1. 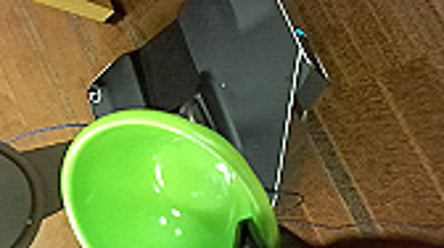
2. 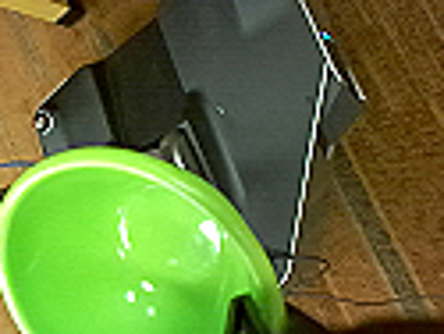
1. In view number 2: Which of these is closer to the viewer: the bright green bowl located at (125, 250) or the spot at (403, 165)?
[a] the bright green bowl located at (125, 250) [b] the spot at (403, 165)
a
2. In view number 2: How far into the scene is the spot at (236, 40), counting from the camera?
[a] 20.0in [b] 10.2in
a
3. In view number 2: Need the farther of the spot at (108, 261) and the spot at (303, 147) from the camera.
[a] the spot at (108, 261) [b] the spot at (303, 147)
b
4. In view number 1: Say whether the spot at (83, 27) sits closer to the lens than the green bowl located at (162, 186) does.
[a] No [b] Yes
a
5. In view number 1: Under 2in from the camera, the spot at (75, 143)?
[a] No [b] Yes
a
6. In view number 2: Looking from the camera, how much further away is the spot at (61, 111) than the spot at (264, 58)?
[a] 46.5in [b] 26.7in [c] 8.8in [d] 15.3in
c
